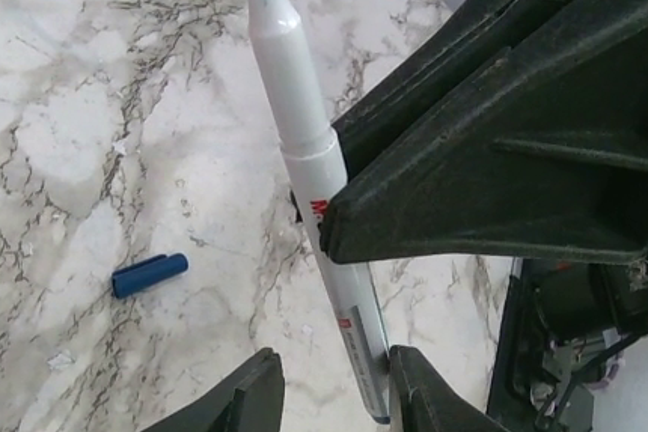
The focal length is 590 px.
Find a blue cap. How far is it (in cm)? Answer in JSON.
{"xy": [143, 274], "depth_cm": 29.8}
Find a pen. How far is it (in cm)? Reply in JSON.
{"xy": [308, 139], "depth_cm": 9.5}
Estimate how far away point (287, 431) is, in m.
0.334
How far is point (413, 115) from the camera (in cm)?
11.1
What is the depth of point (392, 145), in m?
0.106
